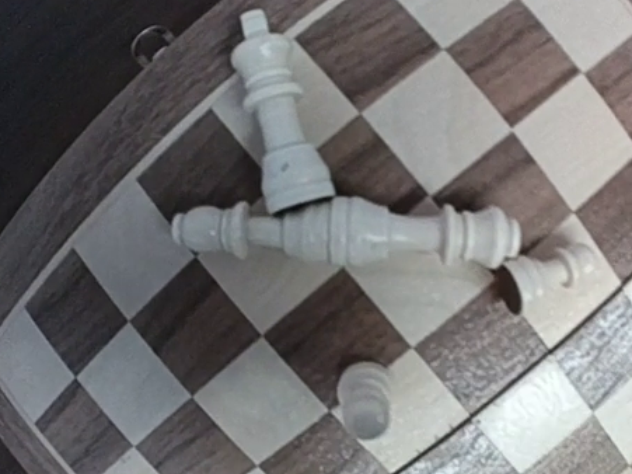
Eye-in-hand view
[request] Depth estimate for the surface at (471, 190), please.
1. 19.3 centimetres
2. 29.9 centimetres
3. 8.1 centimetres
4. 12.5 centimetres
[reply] 4
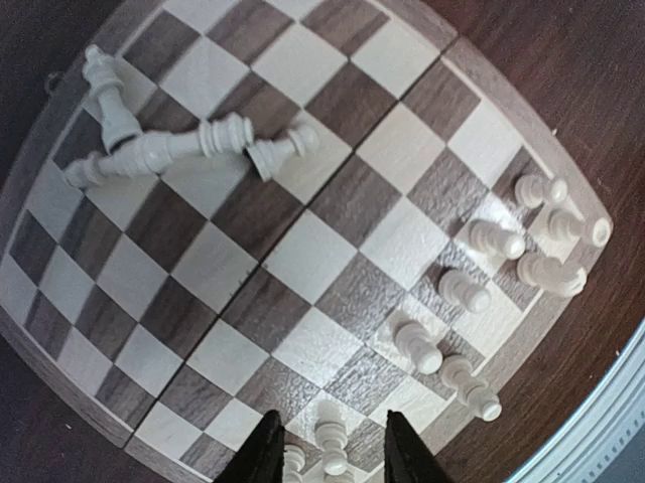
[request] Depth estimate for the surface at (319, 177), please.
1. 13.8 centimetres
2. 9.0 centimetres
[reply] 1
